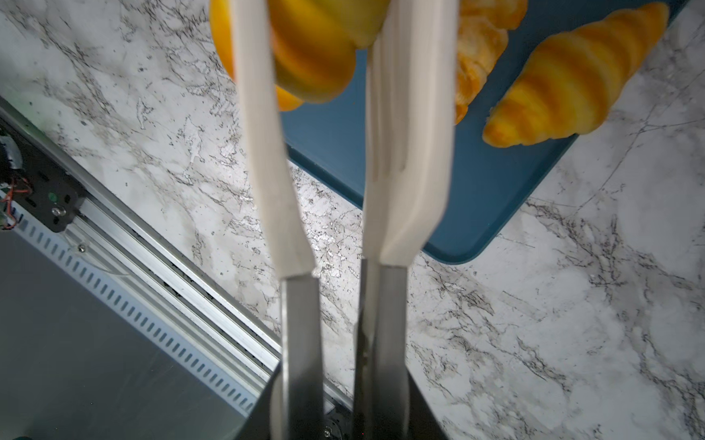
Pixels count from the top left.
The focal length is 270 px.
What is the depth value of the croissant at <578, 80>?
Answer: It's roughly 20.8 cm from the lens.
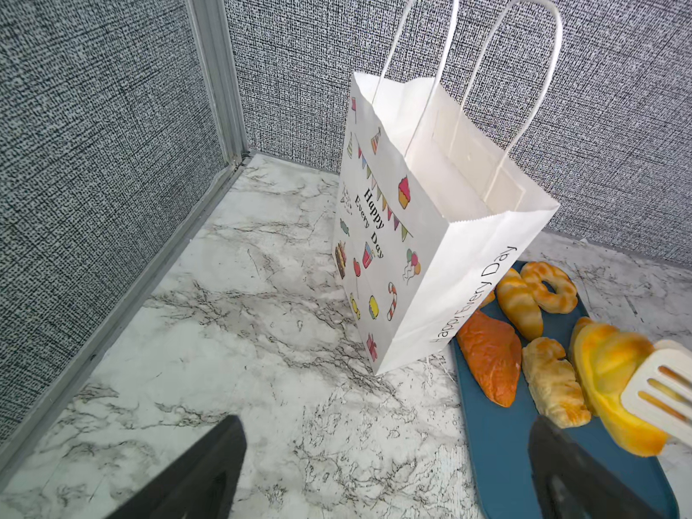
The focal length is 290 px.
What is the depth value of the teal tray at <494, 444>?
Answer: It's roughly 34.3 cm from the lens.
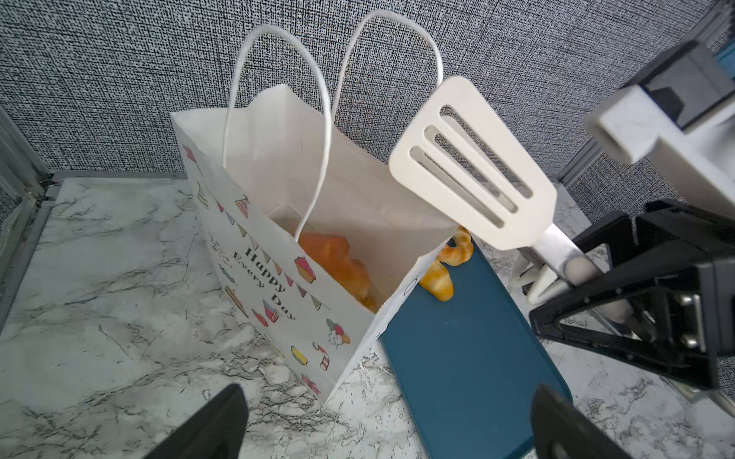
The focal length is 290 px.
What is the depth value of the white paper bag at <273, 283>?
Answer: It's roughly 26.2 cm from the lens.
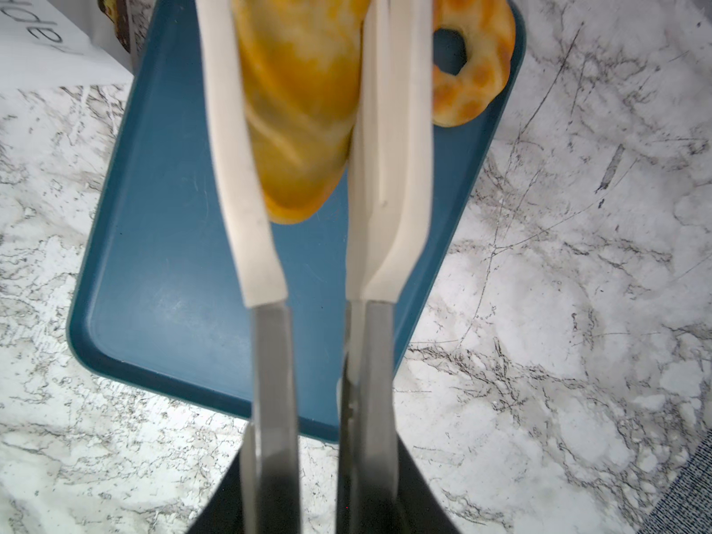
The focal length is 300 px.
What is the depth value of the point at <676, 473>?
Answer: It's roughly 39.2 cm from the lens.
